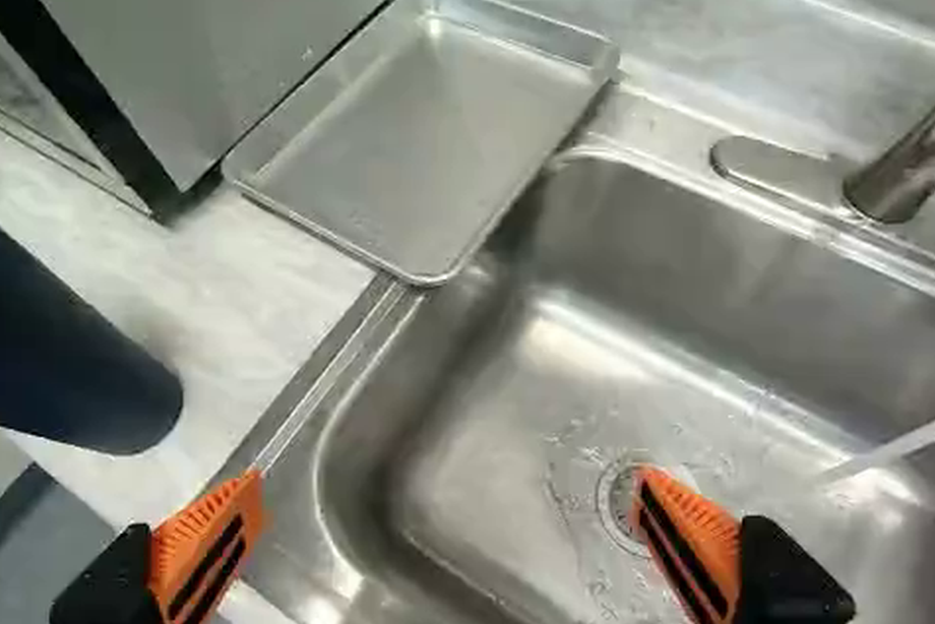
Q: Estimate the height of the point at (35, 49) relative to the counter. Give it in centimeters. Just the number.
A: 16.2
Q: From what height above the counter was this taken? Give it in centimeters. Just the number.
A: 32.2
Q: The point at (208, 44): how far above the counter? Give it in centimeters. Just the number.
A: 10.5
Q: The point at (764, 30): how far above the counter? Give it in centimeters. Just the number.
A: 5.6
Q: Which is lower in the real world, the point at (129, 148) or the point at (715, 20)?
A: point at (715, 20)
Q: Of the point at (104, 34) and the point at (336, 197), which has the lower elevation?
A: point at (336, 197)
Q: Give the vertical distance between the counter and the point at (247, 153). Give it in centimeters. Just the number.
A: 2.0
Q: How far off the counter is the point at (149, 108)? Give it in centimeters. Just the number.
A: 9.8
